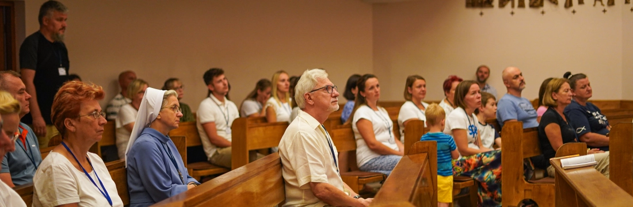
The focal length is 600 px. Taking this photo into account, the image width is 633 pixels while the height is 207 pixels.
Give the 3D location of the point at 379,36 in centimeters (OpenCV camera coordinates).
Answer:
(104, -111, 995)

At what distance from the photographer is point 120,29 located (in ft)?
22.1

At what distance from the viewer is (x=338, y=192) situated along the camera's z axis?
2602mm

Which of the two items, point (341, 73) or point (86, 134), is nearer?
point (86, 134)

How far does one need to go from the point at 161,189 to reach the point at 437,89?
749cm

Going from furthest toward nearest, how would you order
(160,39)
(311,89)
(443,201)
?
(160,39)
(443,201)
(311,89)

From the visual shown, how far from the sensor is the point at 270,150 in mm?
5383

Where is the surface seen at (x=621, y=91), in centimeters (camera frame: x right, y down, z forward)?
(421, -16, 834)

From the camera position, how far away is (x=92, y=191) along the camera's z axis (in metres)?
2.25

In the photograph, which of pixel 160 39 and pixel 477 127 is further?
pixel 160 39

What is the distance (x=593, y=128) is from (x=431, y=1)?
4.83 metres

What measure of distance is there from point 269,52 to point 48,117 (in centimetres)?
404

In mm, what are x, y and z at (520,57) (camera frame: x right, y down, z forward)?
(3044, -691, 8992)

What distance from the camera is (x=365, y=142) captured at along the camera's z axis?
4.71 meters

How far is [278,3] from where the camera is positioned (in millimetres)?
8562

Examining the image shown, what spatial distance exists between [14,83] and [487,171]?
3244mm

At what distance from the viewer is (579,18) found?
8.55 m

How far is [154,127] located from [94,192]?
1.70 feet

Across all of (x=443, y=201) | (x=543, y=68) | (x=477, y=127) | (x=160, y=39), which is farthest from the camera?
(x=543, y=68)

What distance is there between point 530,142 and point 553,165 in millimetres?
1501

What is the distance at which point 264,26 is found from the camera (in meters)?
8.39

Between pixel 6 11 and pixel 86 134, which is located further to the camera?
pixel 6 11

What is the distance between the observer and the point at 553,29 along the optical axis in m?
8.73
